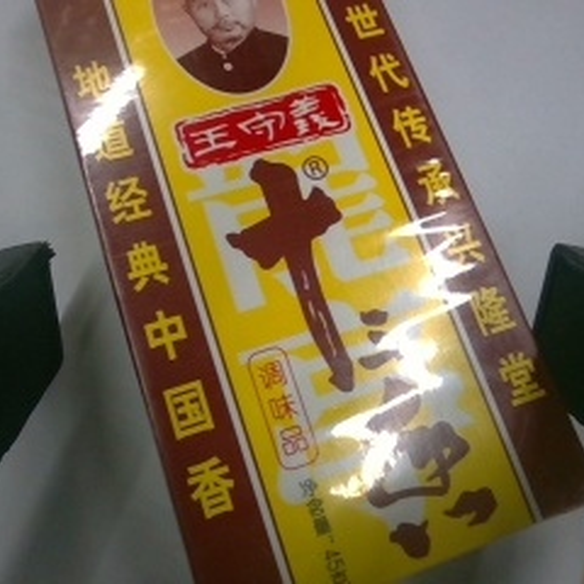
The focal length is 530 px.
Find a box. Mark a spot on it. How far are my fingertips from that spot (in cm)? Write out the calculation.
Where the fingertips would meet: at (285, 269), depth ≈ 10.8 cm
Box: at (361, 422), depth ≈ 7.5 cm
Forward = object depth - fingertip depth = 7.5 - 10.8 = -3.3 cm
Right of the fingertips ≈ 0.9 cm
Down from the fingertips ≈ 2.3 cm
Straight-line distance = √(forward² + right² + down²) = √((-3.3)² + 0.9² + 2.3²) = 4.1 cm
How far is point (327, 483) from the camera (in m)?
0.072
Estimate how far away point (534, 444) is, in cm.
7.6
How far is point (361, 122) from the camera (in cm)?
8.7
